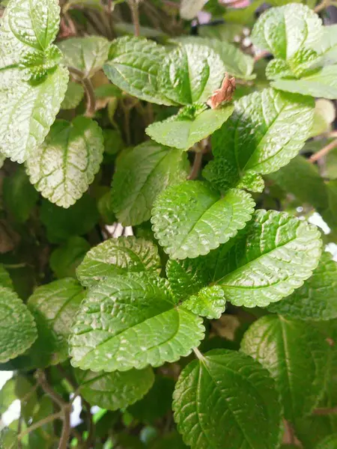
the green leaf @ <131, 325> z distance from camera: 7 inches
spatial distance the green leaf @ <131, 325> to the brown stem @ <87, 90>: 4 inches
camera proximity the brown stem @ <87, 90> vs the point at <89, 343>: the point at <89, 343>
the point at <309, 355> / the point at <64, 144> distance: 5 inches
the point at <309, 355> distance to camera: 9 inches
